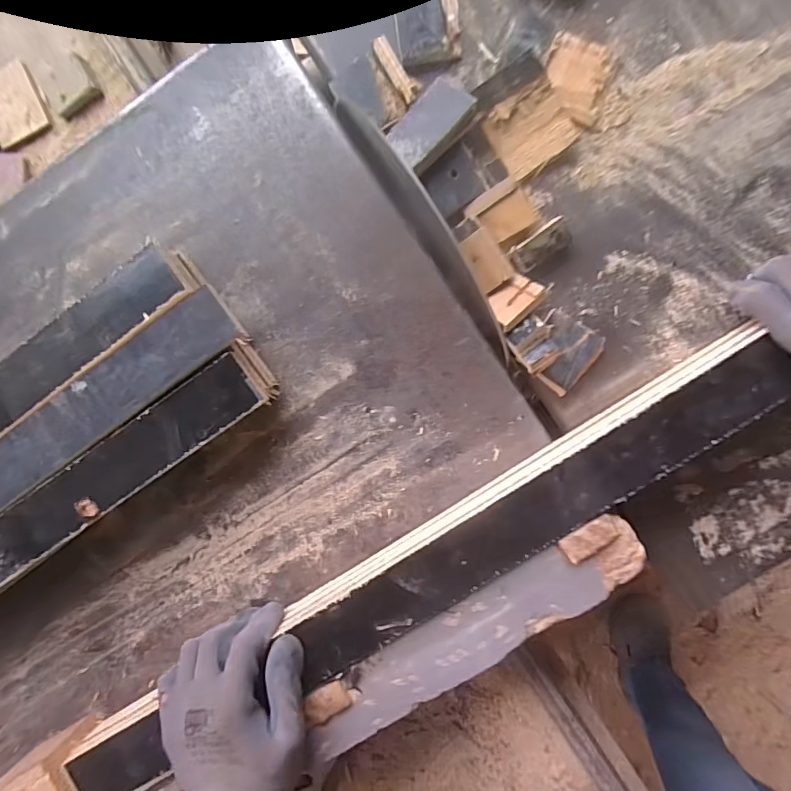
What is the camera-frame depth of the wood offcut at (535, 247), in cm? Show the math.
Edge pixels: (513, 264), (568, 227)
True span across the view: about 5.5 cm
Span in the image = sqrt((568 - 513)^2 + (264 - 227)^2) = 66 px
Focal length: about 470 px
Depth = focal length * true span / span in the image = 470 * 5.5 / 66 = 39.2 cm
